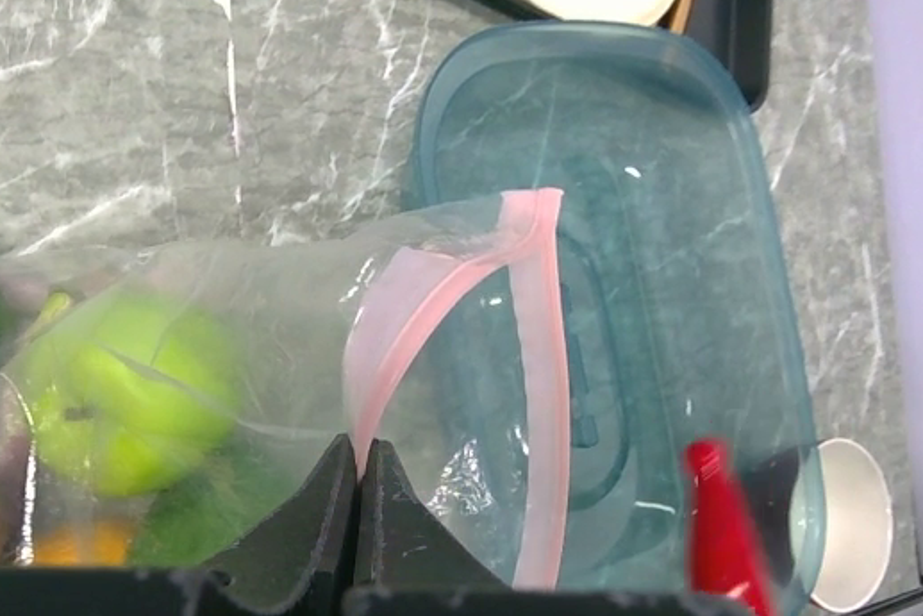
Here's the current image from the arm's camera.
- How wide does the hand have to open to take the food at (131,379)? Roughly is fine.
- 8 centimeters
